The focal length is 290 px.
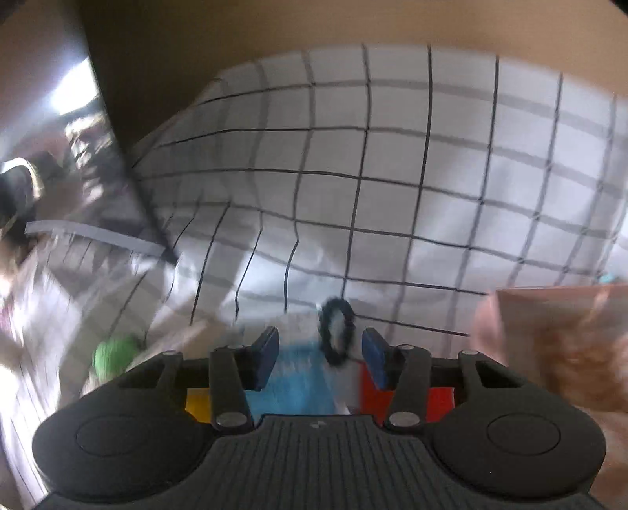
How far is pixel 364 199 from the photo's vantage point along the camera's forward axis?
0.690 feet

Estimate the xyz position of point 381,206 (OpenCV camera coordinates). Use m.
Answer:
(0.051, -0.044, 0.210)

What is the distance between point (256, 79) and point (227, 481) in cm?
22.5

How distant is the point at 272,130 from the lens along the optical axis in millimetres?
199

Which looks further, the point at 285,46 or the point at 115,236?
the point at 115,236

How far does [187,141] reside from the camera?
0.699 ft

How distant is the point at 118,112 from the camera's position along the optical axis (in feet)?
0.69

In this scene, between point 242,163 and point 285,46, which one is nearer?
point 285,46

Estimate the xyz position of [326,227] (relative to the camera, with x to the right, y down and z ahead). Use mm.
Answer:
(10, -29, 225)

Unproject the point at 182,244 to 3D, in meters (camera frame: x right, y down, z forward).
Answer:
(-0.112, -0.018, 0.233)

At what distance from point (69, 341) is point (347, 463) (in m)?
0.34

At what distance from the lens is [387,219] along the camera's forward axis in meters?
0.21

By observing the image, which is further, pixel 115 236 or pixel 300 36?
pixel 115 236

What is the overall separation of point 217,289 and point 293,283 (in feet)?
0.21

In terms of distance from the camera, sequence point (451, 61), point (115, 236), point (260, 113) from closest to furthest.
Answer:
point (451, 61), point (260, 113), point (115, 236)

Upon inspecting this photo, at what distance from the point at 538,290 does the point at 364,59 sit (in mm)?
196

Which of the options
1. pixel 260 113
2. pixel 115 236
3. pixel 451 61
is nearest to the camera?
pixel 451 61

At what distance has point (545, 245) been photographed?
0.18 meters

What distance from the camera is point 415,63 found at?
5.80 inches

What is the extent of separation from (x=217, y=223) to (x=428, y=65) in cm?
19.8

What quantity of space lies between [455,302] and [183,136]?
267mm

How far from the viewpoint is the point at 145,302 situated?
245 millimetres

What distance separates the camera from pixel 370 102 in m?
0.17
